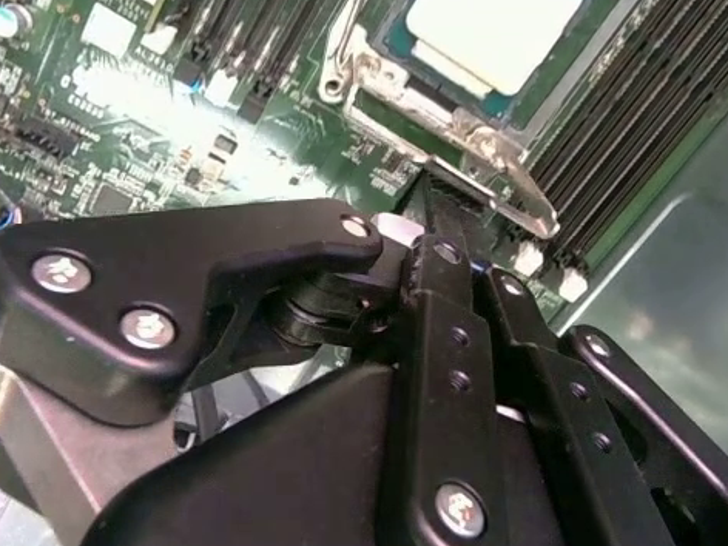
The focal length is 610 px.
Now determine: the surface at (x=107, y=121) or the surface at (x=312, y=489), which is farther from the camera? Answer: The surface at (x=107, y=121).
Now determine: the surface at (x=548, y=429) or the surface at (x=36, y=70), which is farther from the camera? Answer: The surface at (x=36, y=70).
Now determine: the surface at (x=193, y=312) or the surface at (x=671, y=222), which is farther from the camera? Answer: The surface at (x=671, y=222).
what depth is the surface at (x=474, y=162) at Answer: About 209 millimetres.
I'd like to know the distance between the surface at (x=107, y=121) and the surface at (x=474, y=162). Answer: About 123 millimetres.
